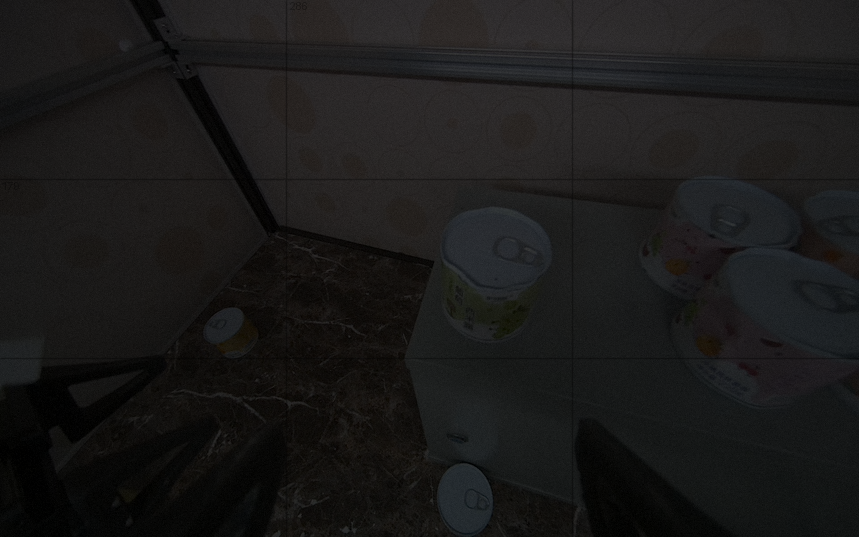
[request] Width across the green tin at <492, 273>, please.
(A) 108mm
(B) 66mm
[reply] (B) 66mm
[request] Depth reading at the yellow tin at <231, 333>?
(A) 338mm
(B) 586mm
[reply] (B) 586mm
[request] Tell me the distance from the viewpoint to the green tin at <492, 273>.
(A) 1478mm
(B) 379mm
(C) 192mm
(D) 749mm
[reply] (C) 192mm
